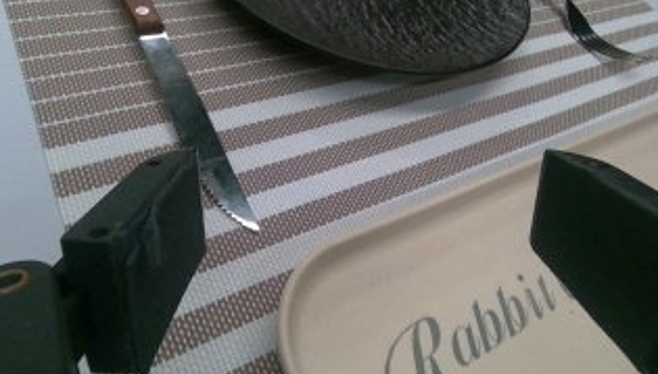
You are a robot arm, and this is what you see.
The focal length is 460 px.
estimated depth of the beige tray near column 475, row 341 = 167 millimeters.
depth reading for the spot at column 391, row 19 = 254 millimeters.
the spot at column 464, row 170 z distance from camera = 217 millimeters.
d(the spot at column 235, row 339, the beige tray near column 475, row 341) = 86 millimeters.
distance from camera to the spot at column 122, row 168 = 171 millimeters.
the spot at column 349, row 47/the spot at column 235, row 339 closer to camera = The spot at column 235, row 339.
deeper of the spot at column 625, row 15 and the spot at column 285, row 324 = The spot at column 625, row 15.
